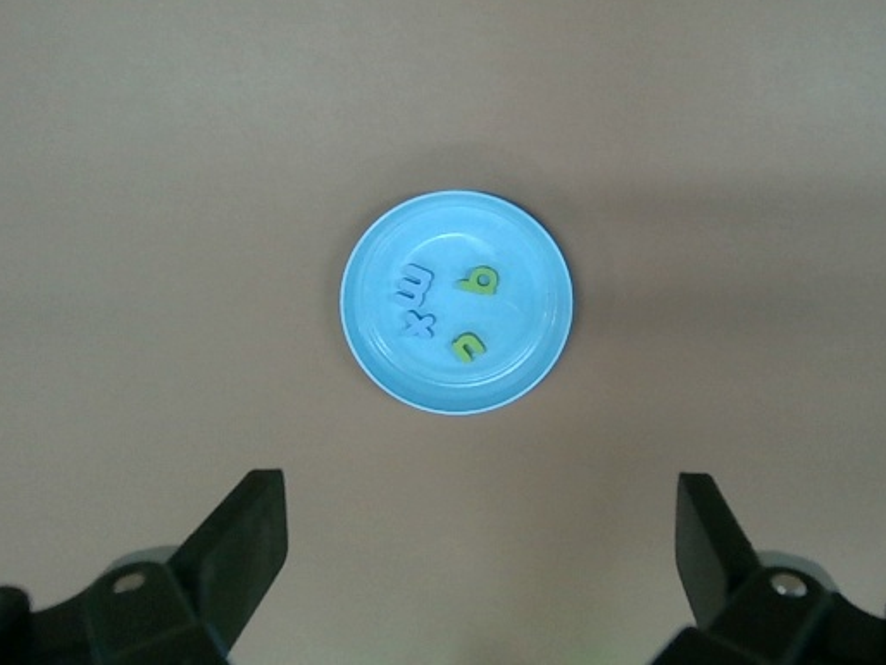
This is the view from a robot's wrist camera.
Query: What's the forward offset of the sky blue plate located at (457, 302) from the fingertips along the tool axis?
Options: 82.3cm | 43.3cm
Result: 43.3cm
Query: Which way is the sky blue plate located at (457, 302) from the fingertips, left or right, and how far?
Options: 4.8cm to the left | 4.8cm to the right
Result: 4.8cm to the left
